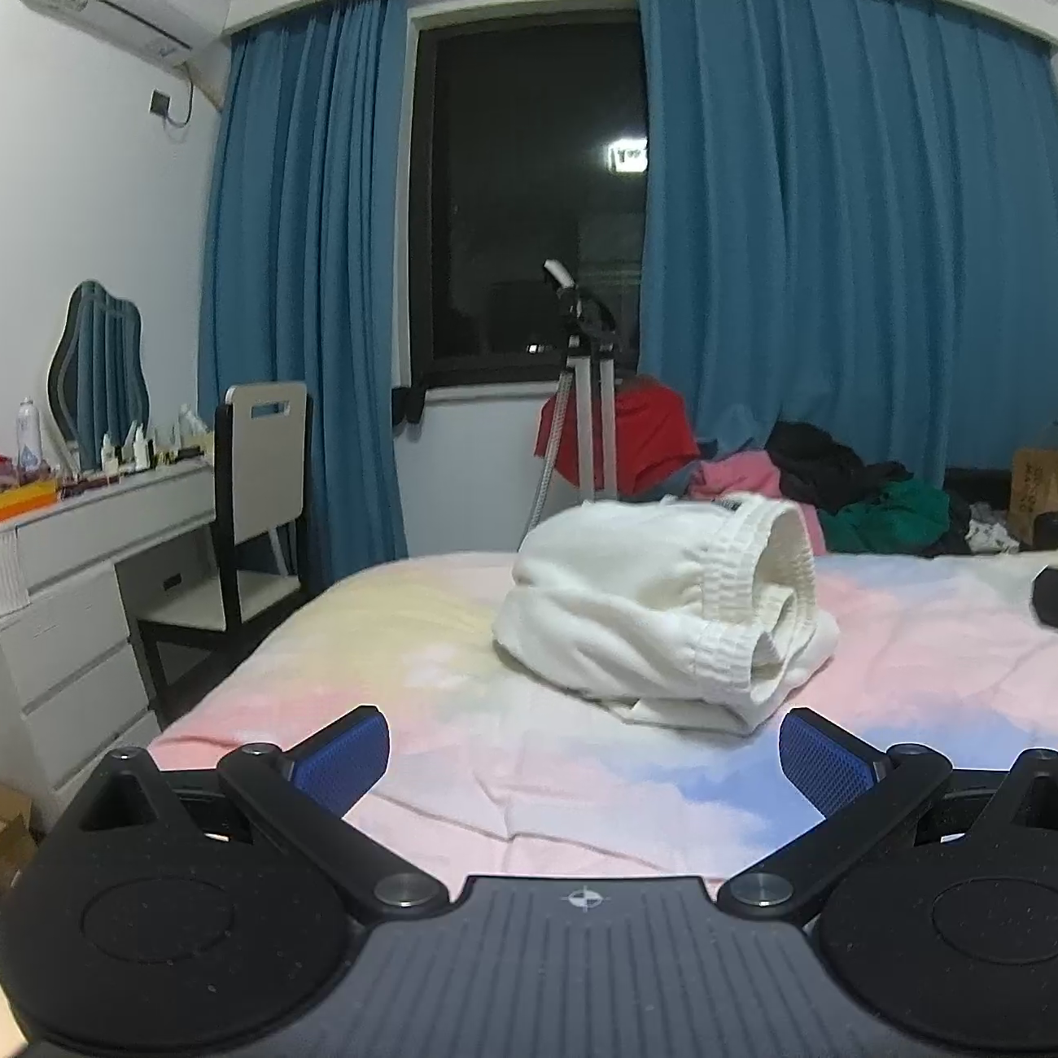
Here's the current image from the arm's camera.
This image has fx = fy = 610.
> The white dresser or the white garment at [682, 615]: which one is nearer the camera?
the white garment
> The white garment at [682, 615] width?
18.3 cm
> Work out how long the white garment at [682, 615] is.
30.9 cm
